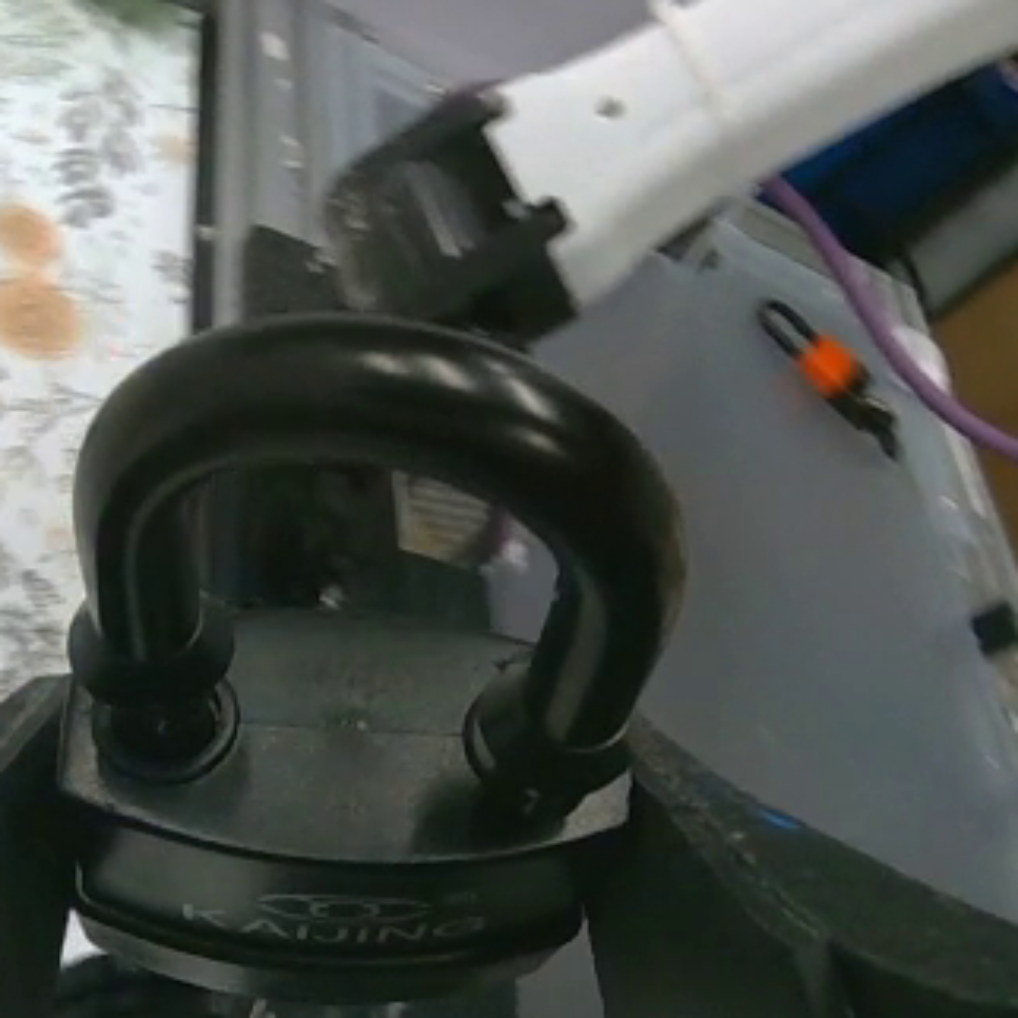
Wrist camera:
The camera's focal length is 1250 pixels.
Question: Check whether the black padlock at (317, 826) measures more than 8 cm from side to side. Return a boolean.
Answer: False

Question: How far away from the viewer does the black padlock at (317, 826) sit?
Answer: 11 cm.

